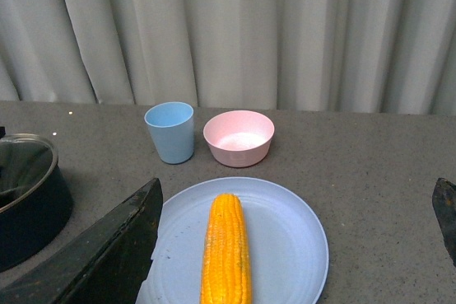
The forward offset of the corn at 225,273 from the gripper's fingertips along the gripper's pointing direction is 5 inches.
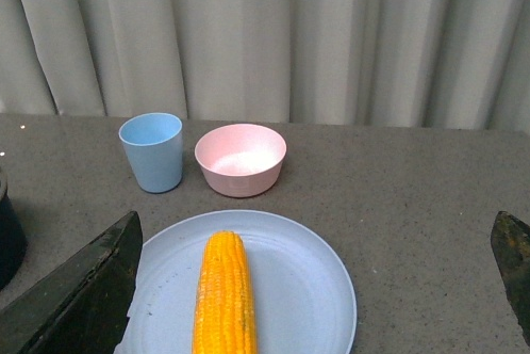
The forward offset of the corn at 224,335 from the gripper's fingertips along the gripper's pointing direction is 5 inches.
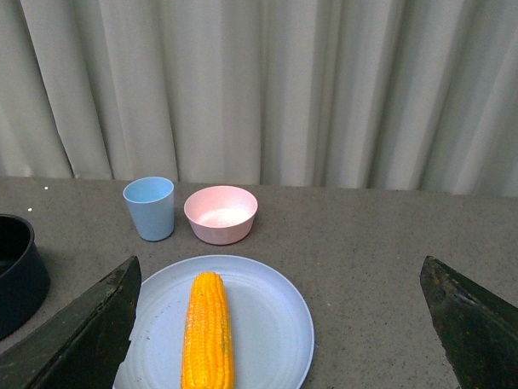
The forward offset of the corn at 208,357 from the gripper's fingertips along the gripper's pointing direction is 5 inches.
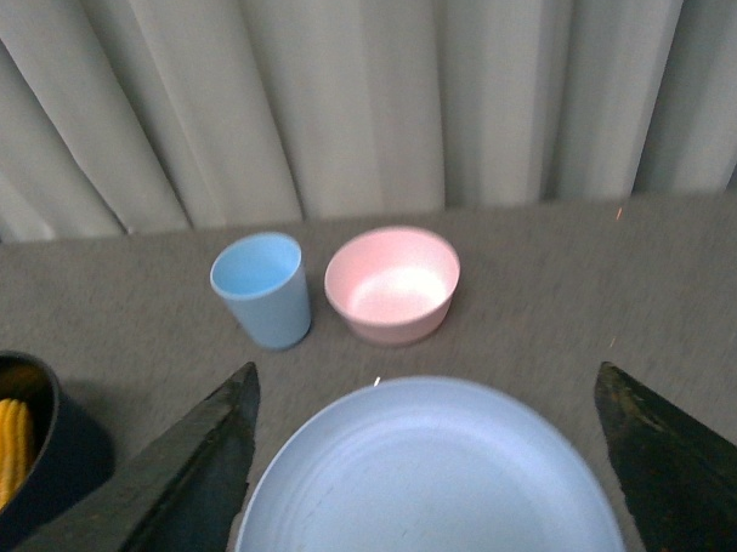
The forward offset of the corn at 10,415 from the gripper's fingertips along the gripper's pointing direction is 7 inches.
